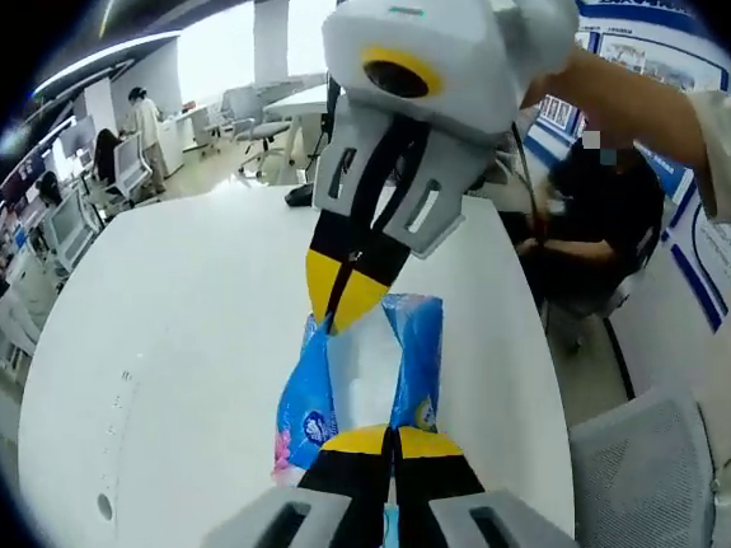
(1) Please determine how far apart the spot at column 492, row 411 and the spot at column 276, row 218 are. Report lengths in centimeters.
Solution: 47.4 centimeters
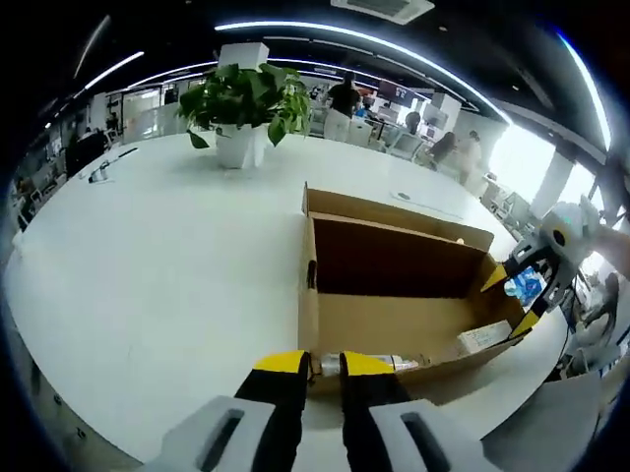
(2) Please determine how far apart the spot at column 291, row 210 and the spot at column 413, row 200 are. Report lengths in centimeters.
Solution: 39.4 centimeters
